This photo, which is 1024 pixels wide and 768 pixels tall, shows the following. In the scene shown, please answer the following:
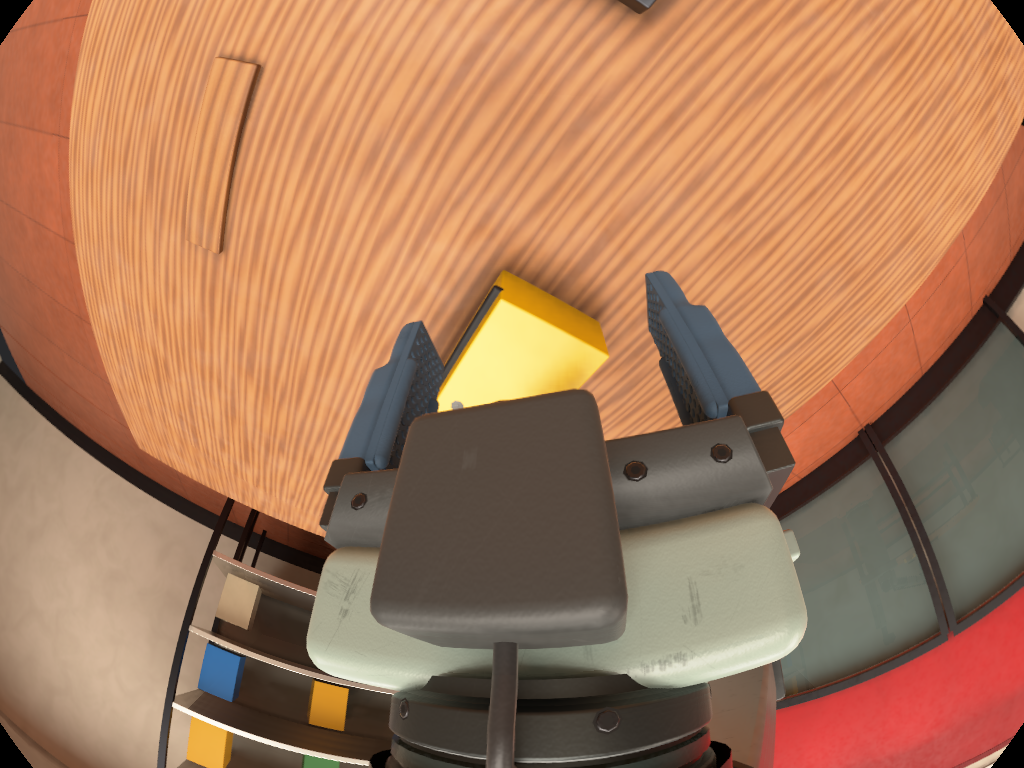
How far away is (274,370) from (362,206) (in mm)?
233

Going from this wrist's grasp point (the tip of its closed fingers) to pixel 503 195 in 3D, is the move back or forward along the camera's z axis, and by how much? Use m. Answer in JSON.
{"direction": "forward", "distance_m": 0.092}

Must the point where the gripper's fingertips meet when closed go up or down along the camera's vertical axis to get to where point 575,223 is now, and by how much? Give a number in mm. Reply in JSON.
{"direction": "up", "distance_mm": 96}

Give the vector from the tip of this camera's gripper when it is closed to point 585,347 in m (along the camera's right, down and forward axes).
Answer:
(0.046, -0.002, 0.125)

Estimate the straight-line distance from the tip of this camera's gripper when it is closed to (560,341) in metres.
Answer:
0.124

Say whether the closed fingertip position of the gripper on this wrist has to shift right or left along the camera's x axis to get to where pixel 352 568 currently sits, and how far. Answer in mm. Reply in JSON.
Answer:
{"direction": "left", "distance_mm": 43}

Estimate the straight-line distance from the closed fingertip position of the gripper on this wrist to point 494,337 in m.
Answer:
0.123

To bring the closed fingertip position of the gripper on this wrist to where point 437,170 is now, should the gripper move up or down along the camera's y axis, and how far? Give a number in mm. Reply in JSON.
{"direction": "up", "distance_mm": 128}

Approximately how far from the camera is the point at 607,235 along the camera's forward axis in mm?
267

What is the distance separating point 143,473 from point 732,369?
4.728 meters

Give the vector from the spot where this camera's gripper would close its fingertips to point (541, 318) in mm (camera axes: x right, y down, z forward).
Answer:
(11, -21, 110)

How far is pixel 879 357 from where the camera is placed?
128.9cm

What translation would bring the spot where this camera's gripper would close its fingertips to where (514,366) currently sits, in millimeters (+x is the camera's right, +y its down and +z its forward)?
(-9, 13, 139)

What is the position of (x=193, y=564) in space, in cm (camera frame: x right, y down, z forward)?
(-309.5, 175.4, 233.9)

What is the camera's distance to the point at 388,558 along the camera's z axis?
0.138ft

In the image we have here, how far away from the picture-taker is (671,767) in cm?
2.8

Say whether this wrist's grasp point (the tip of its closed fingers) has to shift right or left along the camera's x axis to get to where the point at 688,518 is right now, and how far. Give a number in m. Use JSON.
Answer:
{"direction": "right", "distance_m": 0.021}

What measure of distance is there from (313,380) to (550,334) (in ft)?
0.907

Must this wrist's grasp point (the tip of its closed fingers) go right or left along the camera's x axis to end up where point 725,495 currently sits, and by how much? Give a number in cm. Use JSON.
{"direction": "right", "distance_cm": 2.8}

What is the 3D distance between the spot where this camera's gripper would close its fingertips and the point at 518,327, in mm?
115
